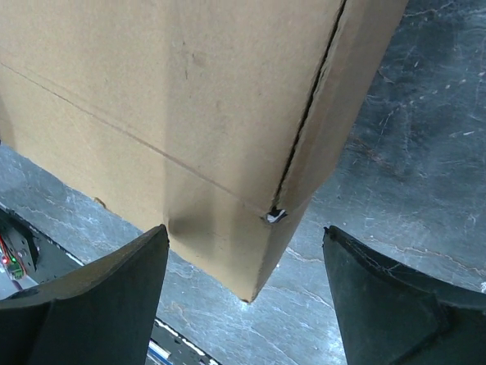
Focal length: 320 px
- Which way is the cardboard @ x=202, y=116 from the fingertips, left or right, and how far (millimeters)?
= 14 left
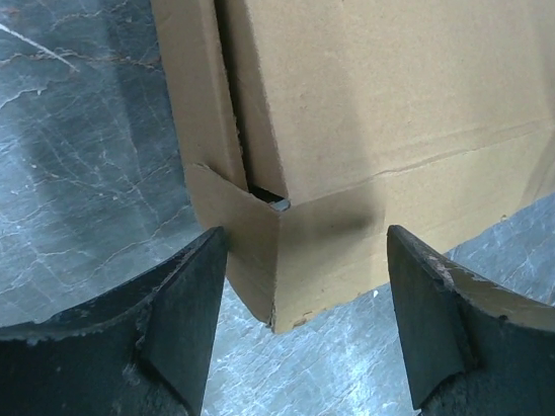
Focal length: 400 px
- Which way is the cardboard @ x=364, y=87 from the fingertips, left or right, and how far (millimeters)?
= 22 right
